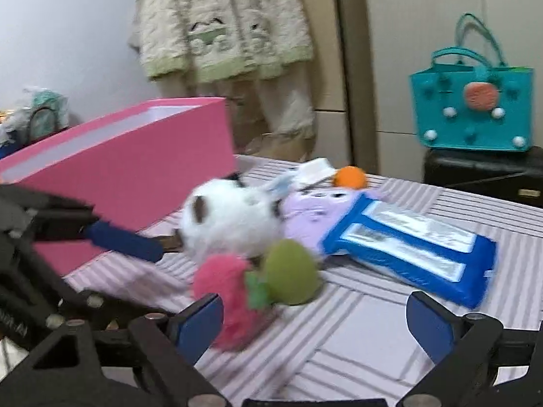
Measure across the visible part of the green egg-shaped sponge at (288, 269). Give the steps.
Actual size ≈ 4.7 cm
Edges: (277, 242), (303, 303)
Size in the image = sqrt((303 - 277)^2 + (303 - 242)^2) = 66 px
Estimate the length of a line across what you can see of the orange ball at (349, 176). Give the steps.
Actual size ≈ 3.1 cm
Edges: (335, 174), (366, 179)
Size in the image = sqrt((366 - 335)^2 + (179 - 174)^2) = 31 px
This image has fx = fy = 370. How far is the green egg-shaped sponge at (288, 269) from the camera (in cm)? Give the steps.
Depth = focal length * actual size / size in the image = 370 * 4.7 / 66 = 26.3 cm
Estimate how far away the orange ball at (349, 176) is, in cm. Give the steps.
Depth = focal length * actual size / size in the image = 370 * 3.1 / 31 = 37.0 cm
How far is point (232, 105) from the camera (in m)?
1.48
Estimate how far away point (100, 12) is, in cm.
116.8
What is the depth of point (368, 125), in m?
1.38
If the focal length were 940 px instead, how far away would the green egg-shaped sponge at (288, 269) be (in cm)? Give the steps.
Depth = focal length * actual size / size in the image = 940 * 4.7 / 66 = 66.9 cm
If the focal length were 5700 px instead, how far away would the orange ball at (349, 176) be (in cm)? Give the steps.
Depth = focal length * actual size / size in the image = 5700 * 3.1 / 31 = 570.0 cm
